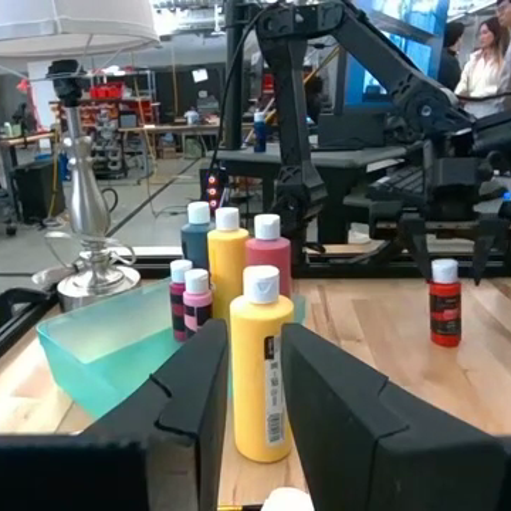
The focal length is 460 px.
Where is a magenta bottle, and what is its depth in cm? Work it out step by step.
Location: (267, 247)
Edge pixels: (247, 256), (290, 256)
Span in the image = 290 - 247 = 43 px
True span ≈ 4.5 cm
Distance from the camera = focal length * true span / span in the image = 460 * 4.5 / 43 = 48.1 cm
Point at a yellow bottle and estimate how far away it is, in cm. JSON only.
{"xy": [260, 310], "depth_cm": 34.6}
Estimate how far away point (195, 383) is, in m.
0.073
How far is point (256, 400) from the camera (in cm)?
36.3
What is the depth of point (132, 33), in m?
0.555
